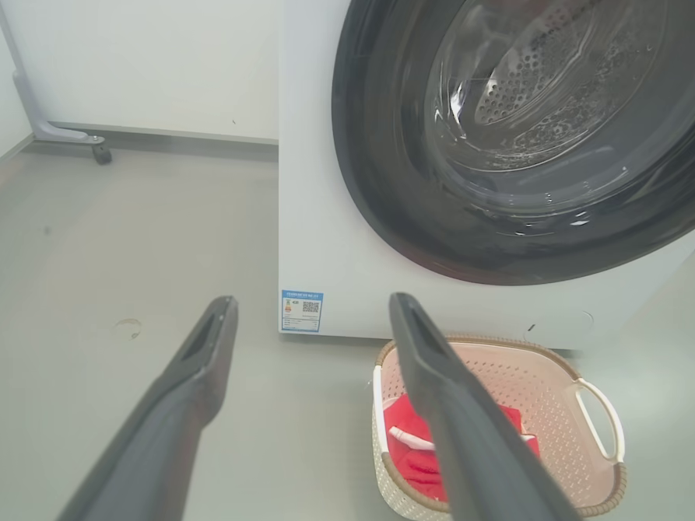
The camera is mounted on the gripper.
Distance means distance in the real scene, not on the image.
Operator: I want to know how far point (538, 176) is from point (236, 439).
Robot: 56.7 cm
Operator: Point (460, 158) vs point (169, 184): is the first one farther from the camera? Return a boolean.
Robot: false
Operator: What's the front-to-back distance from point (431, 253) to point (268, 1), relative to the camera?
Robot: 40.3 cm
Operator: does point (236, 439) sit further than 130 cm away from the lens
Return a boolean.
Robot: false
Operator: Estimate the camera's range to point (475, 70).
Robot: 41.6 cm
